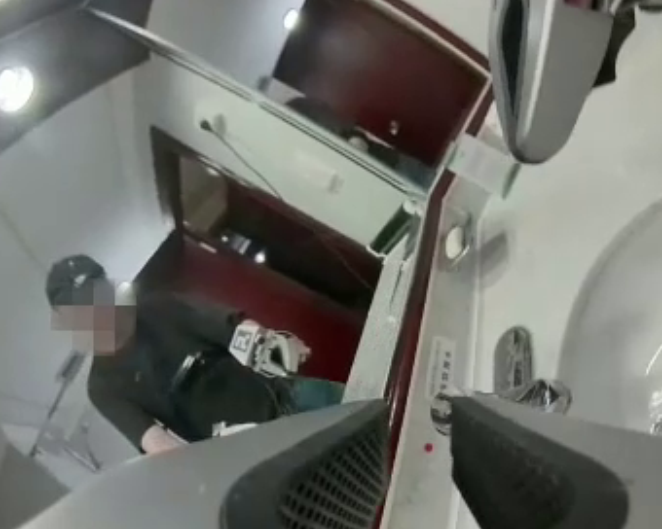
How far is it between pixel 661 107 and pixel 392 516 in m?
0.62

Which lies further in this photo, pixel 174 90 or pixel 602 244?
pixel 174 90

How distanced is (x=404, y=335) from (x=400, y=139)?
170.7cm

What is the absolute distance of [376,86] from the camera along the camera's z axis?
160.9 centimetres

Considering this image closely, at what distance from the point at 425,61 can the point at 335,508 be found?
6.117ft

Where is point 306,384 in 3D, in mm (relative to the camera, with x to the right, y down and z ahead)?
(-94, 406, 993)

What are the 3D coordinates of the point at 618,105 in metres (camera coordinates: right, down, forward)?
(0.428, -0.255, 0.276)

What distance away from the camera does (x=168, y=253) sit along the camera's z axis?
5.538ft

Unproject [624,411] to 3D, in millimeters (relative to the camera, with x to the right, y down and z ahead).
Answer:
(242, 137, 157)

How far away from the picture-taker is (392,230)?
1.09 m

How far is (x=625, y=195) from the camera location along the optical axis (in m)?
0.23

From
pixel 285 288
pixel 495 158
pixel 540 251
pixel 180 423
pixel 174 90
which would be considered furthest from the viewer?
pixel 285 288

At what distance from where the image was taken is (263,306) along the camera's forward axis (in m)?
1.73

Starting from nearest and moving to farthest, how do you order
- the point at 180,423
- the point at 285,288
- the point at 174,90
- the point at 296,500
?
the point at 296,500
the point at 180,423
the point at 174,90
the point at 285,288

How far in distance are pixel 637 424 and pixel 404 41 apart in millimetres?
1861

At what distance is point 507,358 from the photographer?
324 millimetres

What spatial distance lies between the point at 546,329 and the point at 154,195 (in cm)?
182.2

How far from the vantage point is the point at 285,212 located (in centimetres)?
126.3

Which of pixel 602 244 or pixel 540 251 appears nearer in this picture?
pixel 602 244

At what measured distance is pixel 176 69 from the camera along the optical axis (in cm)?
90.4

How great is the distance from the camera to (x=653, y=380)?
0.466 ft

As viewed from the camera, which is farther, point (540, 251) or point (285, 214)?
point (285, 214)

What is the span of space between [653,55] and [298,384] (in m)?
1.23
